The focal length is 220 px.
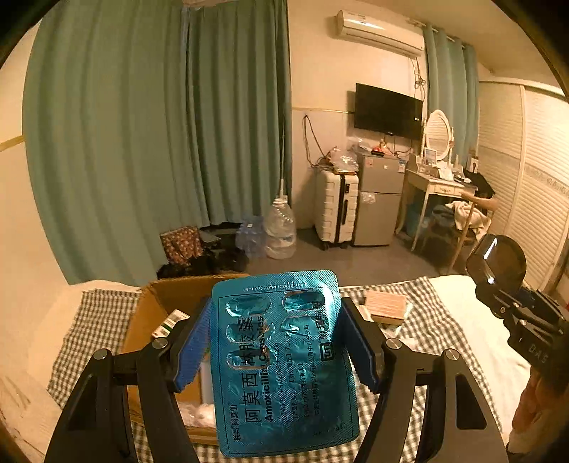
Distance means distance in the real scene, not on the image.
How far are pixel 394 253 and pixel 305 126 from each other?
1341mm

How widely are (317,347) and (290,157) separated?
1.901 meters

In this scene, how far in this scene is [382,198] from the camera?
5.146 feet

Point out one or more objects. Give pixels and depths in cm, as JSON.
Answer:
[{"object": "open cardboard box", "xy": [156, 303], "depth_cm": 38.3}, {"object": "blue foil amoxicillin blister pack", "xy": [280, 363], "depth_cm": 9.1}, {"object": "small brown box", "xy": [385, 306], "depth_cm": 45.1}]

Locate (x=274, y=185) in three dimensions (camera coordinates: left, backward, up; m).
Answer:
(0.016, -1.985, 0.537)

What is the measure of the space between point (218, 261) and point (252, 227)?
0.385 m

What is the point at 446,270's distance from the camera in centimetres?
142.7

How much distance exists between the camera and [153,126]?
113.8 centimetres

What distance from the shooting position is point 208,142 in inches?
69.25

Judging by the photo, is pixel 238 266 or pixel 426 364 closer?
pixel 426 364

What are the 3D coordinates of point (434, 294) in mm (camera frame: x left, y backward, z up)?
(-448, -489, -142)

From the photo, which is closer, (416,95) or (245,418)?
(245,418)

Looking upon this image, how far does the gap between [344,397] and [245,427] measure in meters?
0.047

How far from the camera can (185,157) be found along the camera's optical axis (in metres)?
1.681

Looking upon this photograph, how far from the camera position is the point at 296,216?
2093mm

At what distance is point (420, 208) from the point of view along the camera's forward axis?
165.7 cm

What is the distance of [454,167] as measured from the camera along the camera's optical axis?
1596mm

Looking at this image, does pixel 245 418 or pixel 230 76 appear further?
pixel 230 76
